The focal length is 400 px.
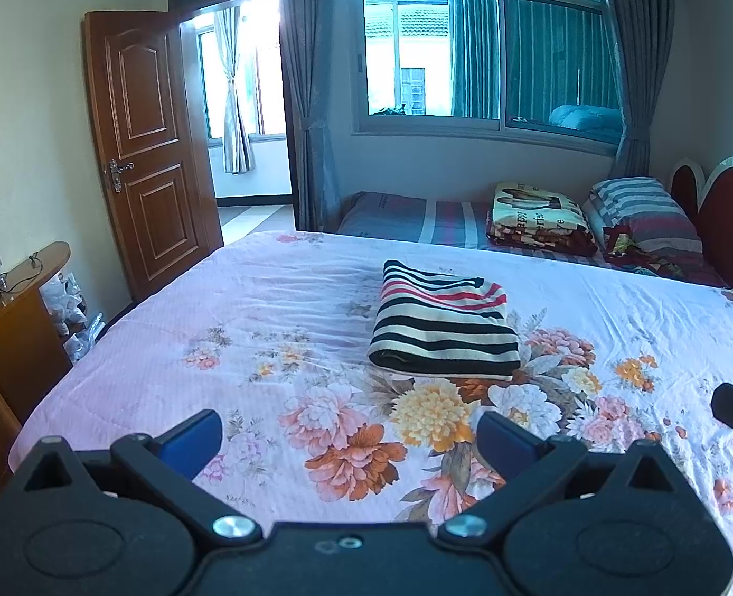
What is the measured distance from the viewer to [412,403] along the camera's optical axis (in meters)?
0.476

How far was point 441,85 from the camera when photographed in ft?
9.577

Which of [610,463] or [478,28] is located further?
[478,28]

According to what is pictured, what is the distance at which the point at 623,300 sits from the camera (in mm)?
697

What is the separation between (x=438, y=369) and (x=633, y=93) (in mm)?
2226

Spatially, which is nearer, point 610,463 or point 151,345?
point 610,463

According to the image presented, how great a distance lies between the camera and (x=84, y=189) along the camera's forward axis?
66.96 inches

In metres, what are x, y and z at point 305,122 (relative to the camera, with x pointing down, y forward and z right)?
(-1.002, 2.065, -0.337)

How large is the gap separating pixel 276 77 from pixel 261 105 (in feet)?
1.103

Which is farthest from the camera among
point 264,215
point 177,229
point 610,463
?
point 264,215

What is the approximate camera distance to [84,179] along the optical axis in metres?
1.681

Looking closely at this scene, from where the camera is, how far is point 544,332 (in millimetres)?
597

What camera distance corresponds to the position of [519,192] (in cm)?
192.7

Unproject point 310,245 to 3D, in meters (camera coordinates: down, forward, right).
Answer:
(-0.131, 0.970, -0.138)

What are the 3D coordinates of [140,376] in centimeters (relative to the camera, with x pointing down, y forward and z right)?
(11.2, 50.5, -33.3)

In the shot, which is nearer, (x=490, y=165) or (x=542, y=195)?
(x=542, y=195)

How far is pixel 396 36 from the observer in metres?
2.852

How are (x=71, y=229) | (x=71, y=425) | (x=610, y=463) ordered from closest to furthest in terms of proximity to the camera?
1. (x=610, y=463)
2. (x=71, y=425)
3. (x=71, y=229)

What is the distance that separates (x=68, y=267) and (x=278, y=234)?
1460mm

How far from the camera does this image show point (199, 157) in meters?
2.470

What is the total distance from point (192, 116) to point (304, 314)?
2344 millimetres

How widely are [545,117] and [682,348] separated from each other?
2531mm

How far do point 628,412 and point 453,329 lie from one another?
0.274 m
